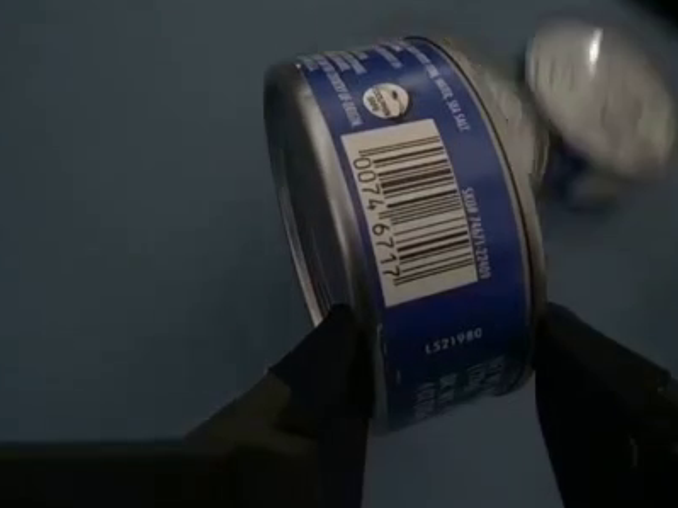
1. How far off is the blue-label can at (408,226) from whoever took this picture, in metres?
approximately 0.09 metres
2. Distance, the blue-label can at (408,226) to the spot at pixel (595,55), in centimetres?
approximately 21 centimetres
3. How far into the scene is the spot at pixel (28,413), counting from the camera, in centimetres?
approximately 17 centimetres
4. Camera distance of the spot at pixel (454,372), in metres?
approximately 0.10 metres
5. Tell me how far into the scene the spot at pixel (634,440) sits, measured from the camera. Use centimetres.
approximately 6 centimetres
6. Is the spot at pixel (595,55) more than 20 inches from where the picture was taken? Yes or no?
no
